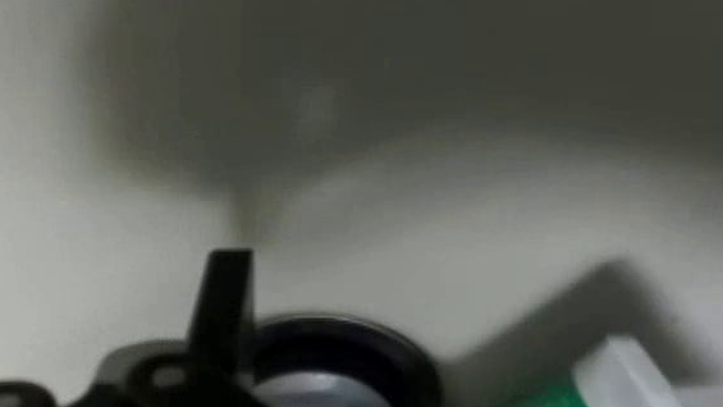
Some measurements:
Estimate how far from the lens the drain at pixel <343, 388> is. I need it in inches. 7.1 inches
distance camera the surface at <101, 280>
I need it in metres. 0.173 metres
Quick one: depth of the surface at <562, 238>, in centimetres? 16.0 centimetres
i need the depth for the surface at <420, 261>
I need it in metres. 0.165 metres
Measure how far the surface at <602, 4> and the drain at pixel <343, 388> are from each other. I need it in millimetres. 89 millimetres
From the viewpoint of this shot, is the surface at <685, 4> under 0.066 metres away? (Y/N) N
